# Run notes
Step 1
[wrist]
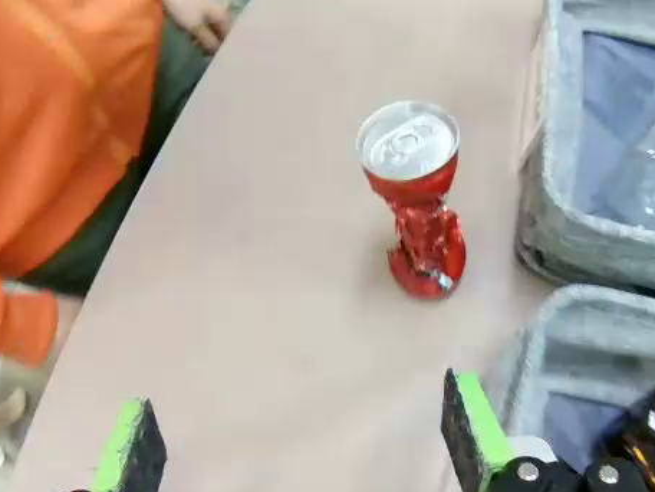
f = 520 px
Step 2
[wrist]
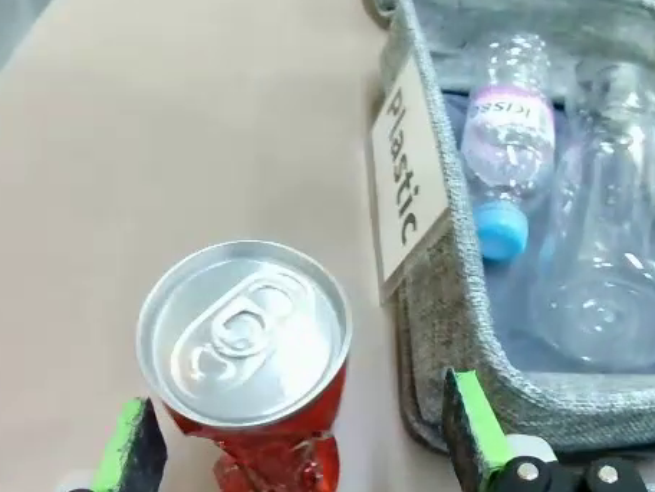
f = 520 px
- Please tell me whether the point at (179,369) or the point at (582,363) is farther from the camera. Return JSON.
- {"value": "point at (582,363)"}
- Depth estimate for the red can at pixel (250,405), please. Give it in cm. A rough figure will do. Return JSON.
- {"value_cm": 11}
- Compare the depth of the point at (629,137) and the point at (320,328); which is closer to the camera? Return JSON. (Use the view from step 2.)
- {"value": "point at (320,328)"}
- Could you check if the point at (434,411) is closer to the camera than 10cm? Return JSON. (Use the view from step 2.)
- {"value": false}
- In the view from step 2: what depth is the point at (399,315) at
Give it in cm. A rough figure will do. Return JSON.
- {"value_cm": 26}
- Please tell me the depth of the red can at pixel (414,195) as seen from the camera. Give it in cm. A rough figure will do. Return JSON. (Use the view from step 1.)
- {"value_cm": 26}
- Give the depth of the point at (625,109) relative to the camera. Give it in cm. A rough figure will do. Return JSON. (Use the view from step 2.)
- {"value_cm": 28}
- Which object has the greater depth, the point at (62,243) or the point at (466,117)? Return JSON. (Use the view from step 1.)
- {"value": "point at (62,243)"}
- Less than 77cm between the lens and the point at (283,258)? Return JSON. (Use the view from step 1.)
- {"value": true}
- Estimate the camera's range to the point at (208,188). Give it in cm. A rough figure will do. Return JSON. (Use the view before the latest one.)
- {"value_cm": 42}
